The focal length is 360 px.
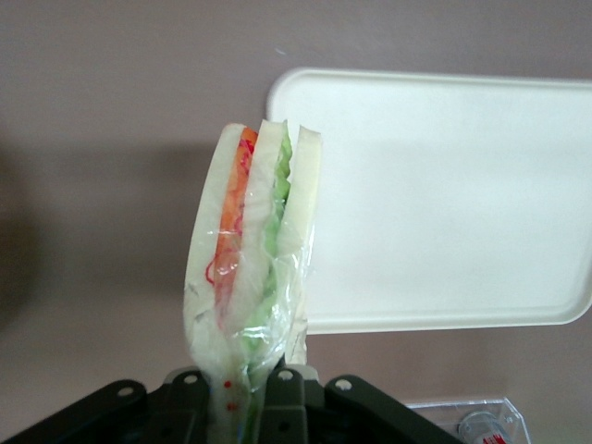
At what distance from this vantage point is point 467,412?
468 mm

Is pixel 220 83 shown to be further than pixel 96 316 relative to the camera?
No

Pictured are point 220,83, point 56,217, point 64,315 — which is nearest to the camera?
point 220,83

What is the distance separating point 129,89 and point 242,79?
3.83 inches

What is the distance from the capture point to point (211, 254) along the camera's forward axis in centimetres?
12.6

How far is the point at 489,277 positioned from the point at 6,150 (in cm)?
49.6

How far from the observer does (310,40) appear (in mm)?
310

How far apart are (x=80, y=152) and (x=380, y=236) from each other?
0.974 feet

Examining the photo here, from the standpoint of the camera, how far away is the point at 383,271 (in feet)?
1.272

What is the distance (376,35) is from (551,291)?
0.352 m

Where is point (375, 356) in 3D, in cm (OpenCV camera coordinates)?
(9.1, 15.4, 42.5)

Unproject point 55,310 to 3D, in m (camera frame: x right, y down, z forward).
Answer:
(-0.249, 0.086, 0.366)

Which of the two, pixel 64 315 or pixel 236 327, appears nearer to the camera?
pixel 236 327

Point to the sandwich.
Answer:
(254,268)

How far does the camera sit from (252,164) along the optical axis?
0.503 feet

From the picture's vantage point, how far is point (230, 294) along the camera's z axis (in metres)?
0.120

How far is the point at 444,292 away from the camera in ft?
1.326

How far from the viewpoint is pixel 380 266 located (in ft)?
1.265
